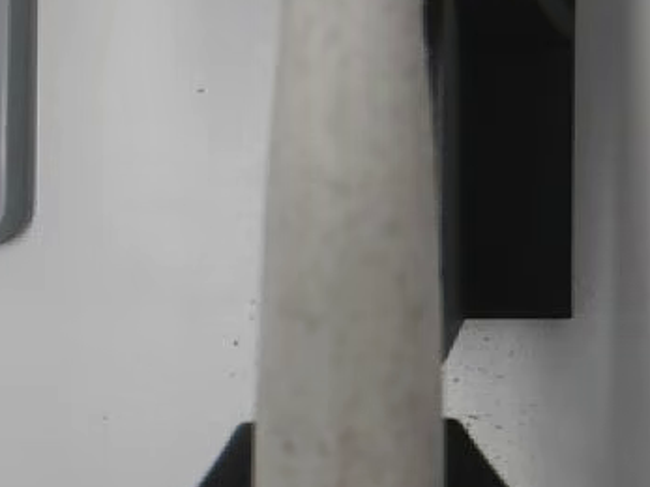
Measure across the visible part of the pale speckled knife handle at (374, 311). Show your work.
Physical size ~ 1.7 cm
Endpoints: (263, 311), (439, 311)
Size in the image = 439 - 263 = 176 px
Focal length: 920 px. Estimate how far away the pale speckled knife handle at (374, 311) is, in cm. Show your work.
Distance from the camera = focal length * physical size / size in the image = 920 * 1.7 / 176 = 8.9 cm
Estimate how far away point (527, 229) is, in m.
0.259
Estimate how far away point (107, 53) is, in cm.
27.8
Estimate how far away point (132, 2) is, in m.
0.276
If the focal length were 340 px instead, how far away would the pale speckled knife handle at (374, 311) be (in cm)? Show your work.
Distance from the camera = focal length * physical size / size in the image = 340 * 1.7 / 176 = 3.3 cm
